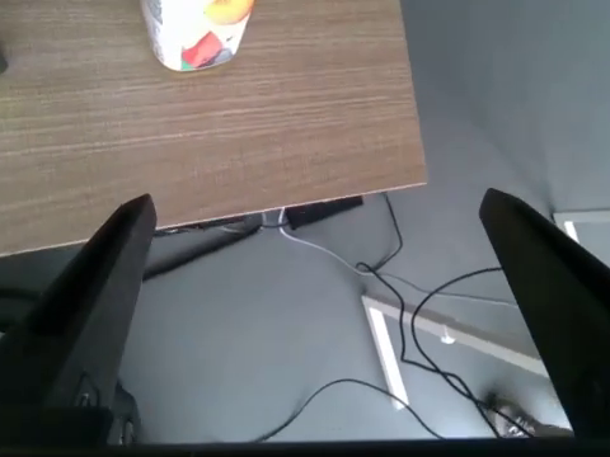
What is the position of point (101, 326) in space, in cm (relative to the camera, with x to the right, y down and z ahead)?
(-4.2, 2.0, 8.1)

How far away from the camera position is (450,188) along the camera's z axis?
1259 mm

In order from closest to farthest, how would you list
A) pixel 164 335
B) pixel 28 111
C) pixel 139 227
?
pixel 139 227 < pixel 28 111 < pixel 164 335

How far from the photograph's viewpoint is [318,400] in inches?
43.74

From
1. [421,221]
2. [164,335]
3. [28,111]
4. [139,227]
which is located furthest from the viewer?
[421,221]

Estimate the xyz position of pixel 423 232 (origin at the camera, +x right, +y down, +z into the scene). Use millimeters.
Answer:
(344, 13, 1227)

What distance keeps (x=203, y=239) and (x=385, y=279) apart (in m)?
0.52

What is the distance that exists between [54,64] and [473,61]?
1.31 m

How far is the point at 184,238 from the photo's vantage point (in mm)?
996

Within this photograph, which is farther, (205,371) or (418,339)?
(418,339)

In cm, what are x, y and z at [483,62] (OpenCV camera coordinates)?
(55.8, -52.2, 131.4)

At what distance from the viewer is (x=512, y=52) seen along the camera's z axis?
4.434 feet

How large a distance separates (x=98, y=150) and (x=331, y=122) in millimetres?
169

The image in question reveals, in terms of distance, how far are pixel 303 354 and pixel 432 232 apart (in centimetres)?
52.0

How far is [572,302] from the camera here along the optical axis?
3.45 inches

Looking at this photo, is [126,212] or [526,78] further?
[526,78]

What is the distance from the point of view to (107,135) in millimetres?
271

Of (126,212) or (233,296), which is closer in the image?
(126,212)

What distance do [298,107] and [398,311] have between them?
0.78 metres

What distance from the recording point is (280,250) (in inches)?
42.48

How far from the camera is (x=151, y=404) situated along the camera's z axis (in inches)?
38.33

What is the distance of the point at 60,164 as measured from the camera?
26.2cm

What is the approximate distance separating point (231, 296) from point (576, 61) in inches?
54.94
